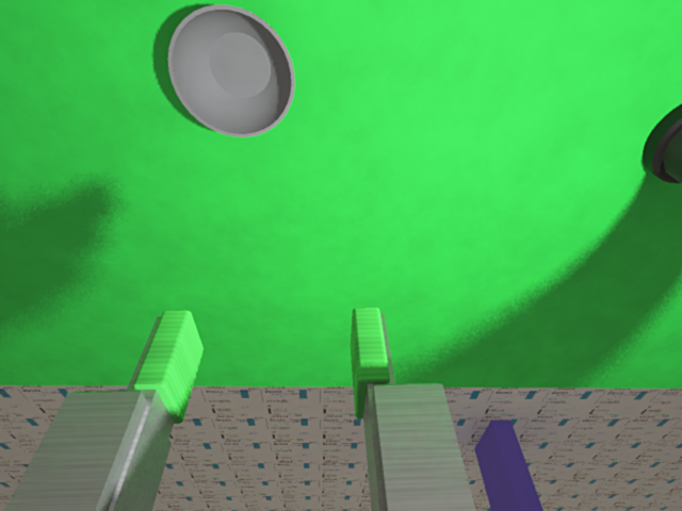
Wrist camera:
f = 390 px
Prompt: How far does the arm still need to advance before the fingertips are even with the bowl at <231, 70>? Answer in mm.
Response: 293 millimeters

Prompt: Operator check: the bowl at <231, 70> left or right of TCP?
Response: left

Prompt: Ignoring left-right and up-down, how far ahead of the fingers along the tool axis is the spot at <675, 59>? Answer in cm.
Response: 28.8 centimeters

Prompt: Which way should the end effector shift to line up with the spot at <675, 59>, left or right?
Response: right

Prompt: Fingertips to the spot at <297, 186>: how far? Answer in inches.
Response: 12.5 inches

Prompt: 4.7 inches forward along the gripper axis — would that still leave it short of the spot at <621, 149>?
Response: yep

